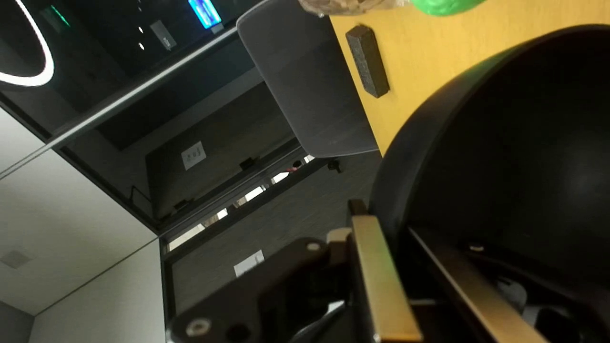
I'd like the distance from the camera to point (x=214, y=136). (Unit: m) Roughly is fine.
3.7 m
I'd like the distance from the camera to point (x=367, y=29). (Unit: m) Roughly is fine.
0.6 m
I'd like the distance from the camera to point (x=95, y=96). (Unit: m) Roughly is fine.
4.2 m
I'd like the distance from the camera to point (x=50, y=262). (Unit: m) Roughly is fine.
2.6 m
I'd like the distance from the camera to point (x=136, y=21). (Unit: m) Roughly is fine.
3.8 m
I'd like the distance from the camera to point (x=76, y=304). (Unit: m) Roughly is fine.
2.7 m
